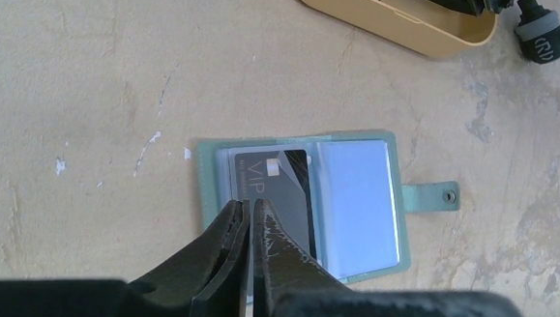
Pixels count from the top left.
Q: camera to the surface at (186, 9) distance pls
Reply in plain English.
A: Roughly 26.4 centimetres from the viewpoint.
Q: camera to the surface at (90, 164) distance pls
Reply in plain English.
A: Roughly 23.1 centimetres from the viewpoint.
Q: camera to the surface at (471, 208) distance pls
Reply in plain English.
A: Roughly 36.5 centimetres from the viewpoint.
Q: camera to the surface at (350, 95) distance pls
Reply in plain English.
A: Roughly 31.7 centimetres from the viewpoint.
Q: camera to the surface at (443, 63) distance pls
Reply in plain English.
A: Roughly 36.7 centimetres from the viewpoint.
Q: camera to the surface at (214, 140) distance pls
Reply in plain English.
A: Roughly 26.4 centimetres from the viewpoint.
